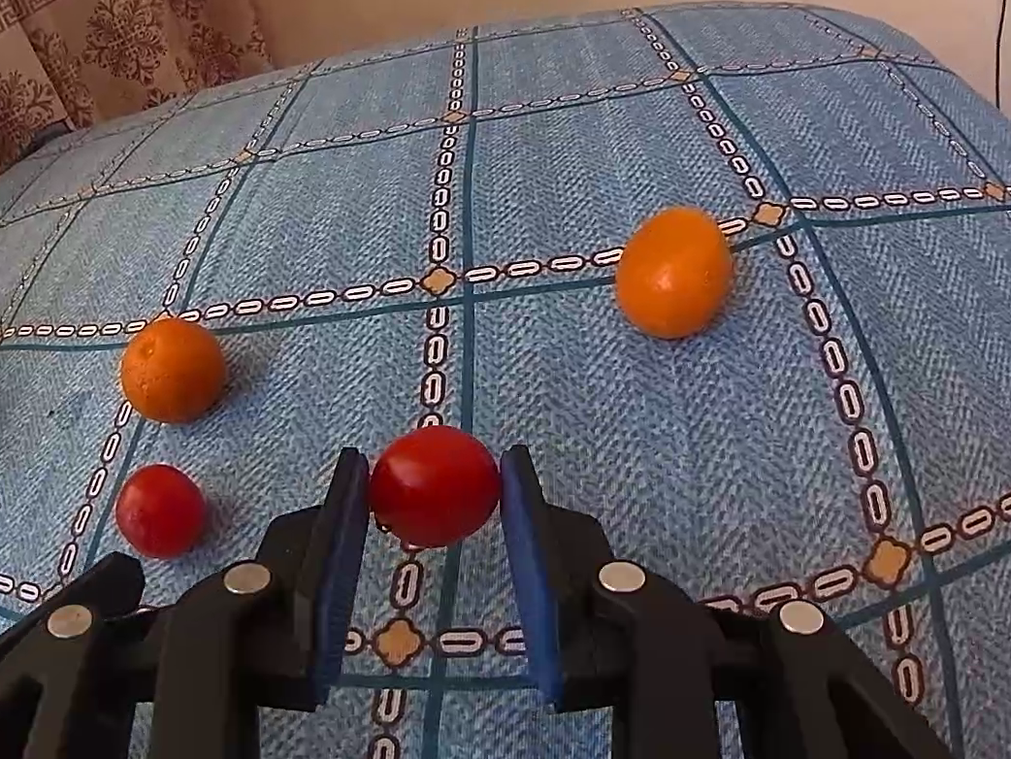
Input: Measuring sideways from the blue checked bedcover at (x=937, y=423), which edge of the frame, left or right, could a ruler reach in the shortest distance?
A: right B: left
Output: A
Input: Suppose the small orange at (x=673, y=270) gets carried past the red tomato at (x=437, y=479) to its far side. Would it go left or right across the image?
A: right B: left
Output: B
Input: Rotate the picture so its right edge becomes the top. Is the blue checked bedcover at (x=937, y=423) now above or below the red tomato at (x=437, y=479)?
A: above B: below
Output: A
